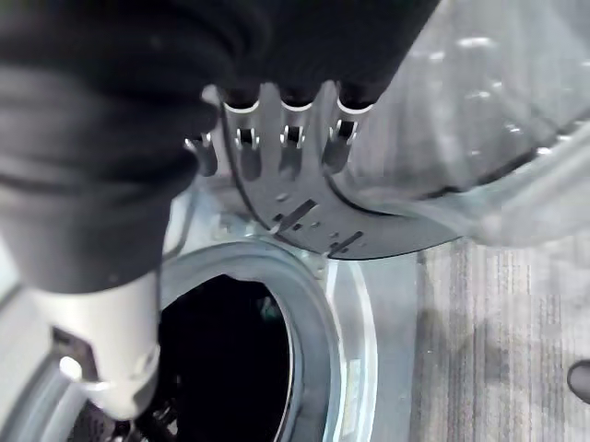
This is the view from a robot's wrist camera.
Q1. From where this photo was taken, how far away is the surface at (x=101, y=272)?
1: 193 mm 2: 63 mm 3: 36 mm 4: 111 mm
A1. 2

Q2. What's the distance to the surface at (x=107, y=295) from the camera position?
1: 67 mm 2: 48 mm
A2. 1

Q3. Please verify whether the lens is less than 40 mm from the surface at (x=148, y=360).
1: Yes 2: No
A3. 2

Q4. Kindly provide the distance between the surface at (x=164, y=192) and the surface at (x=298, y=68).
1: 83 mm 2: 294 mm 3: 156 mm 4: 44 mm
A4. 4

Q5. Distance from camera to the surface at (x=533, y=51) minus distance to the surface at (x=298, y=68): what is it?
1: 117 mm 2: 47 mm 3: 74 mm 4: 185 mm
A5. 1

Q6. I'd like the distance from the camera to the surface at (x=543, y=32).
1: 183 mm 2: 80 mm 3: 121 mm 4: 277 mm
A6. 1

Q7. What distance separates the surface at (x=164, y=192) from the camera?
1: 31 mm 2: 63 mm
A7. 2

